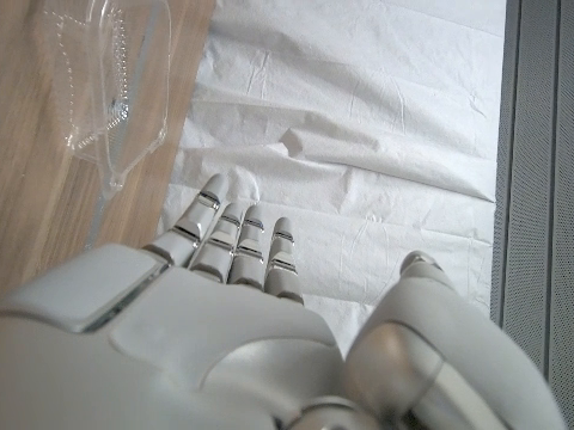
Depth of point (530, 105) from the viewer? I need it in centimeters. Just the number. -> 143.5
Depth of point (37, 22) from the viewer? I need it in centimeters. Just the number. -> 17.4
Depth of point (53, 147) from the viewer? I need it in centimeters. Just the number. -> 21.1
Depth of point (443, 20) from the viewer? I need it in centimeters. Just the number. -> 79.4
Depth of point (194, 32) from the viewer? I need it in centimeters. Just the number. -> 53.1
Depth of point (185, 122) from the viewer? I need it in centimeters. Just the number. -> 61.0
